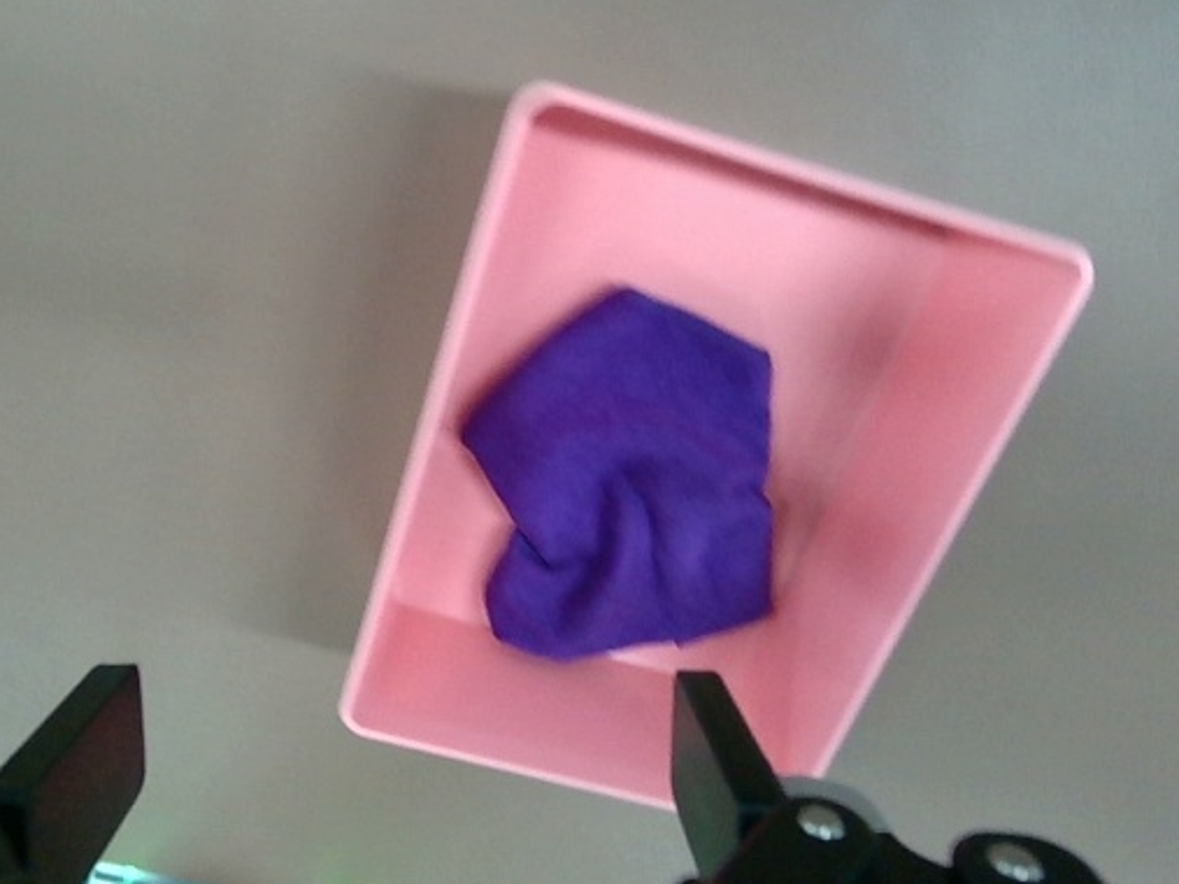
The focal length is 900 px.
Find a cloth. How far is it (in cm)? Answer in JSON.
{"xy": [636, 475], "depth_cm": 47.8}
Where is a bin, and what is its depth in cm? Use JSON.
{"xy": [938, 301], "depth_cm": 45.1}
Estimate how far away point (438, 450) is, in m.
0.50
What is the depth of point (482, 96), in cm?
43.5
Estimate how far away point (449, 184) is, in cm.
45.1
